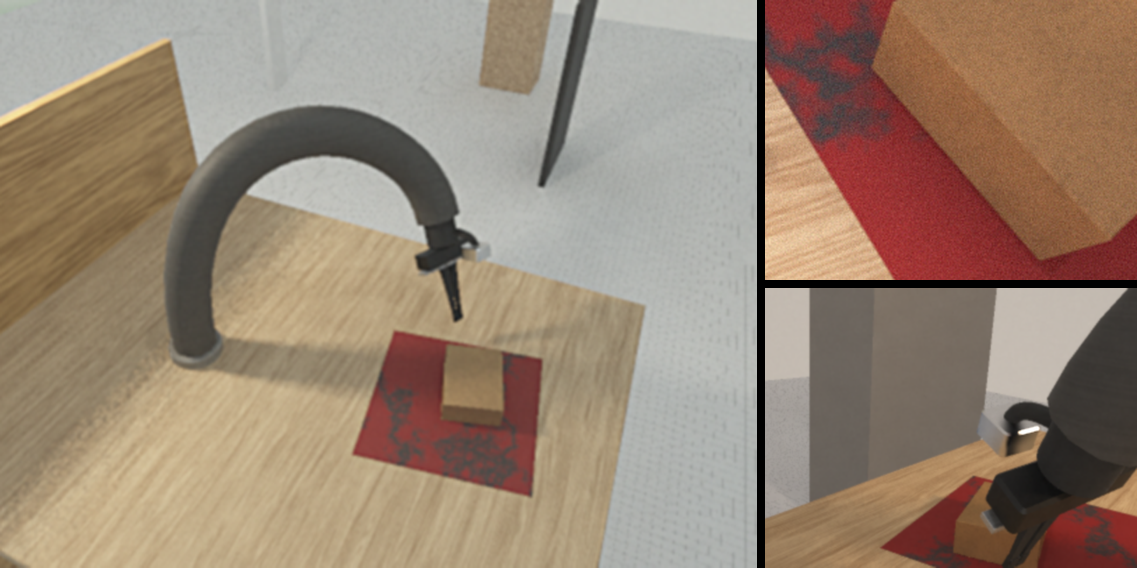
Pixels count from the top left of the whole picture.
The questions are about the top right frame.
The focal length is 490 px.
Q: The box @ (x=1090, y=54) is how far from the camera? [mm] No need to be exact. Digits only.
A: 162
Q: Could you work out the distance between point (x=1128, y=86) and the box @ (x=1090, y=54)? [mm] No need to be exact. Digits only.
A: 15
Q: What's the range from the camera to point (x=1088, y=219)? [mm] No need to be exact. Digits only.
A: 142
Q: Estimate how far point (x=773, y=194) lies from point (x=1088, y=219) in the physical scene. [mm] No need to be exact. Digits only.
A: 95
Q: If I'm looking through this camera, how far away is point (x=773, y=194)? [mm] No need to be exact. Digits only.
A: 154
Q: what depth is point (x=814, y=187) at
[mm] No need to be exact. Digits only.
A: 159
